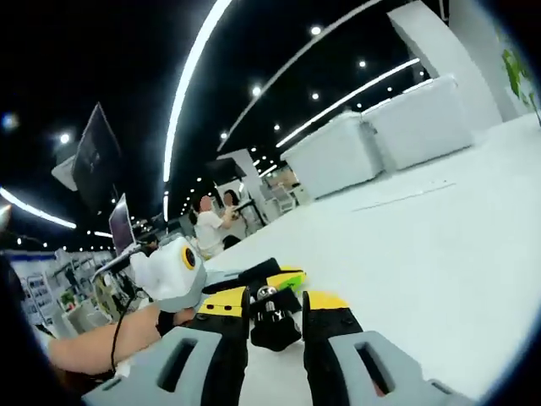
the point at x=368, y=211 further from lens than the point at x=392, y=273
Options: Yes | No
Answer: Yes
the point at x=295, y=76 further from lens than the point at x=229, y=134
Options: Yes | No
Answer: No
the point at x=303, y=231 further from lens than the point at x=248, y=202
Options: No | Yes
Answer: No
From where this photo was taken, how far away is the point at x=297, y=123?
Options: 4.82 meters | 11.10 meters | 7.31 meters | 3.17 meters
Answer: 4.82 meters
